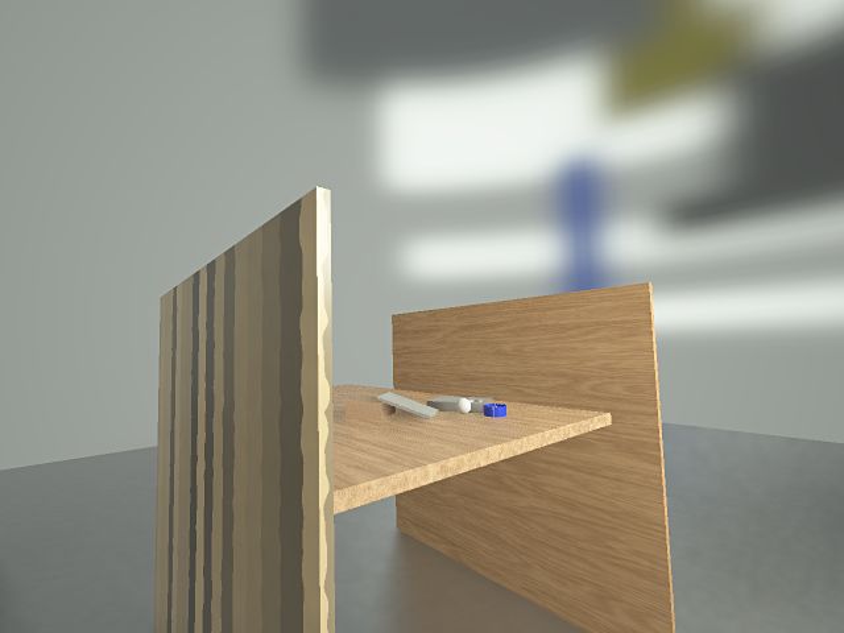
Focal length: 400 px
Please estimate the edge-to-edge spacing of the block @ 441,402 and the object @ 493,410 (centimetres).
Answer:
1.5 cm.
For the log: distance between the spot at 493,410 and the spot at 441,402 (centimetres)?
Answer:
17.7 cm.
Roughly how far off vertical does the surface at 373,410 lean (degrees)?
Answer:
0°.
